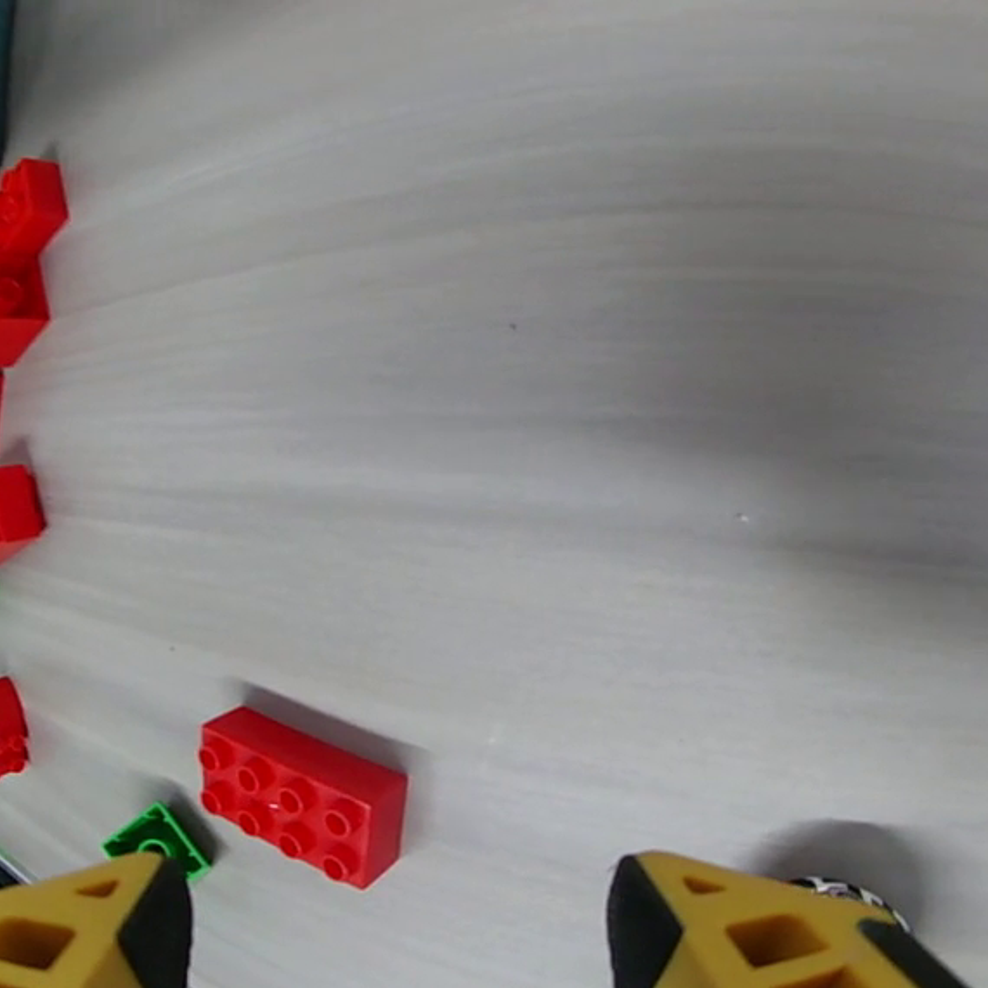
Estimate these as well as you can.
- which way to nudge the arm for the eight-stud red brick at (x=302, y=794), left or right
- left
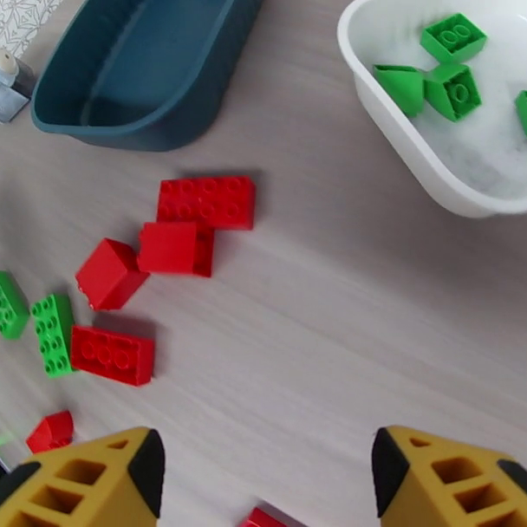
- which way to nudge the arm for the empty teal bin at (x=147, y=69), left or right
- left
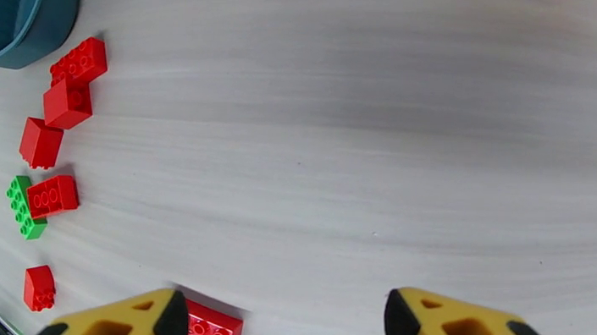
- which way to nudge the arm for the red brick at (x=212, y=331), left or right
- left
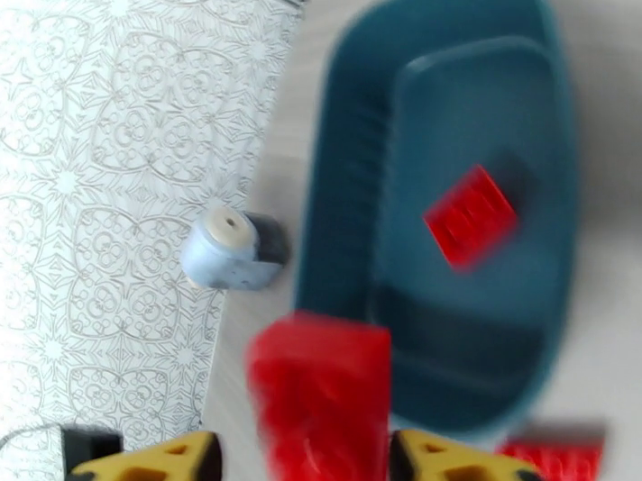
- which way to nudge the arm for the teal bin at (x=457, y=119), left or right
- right
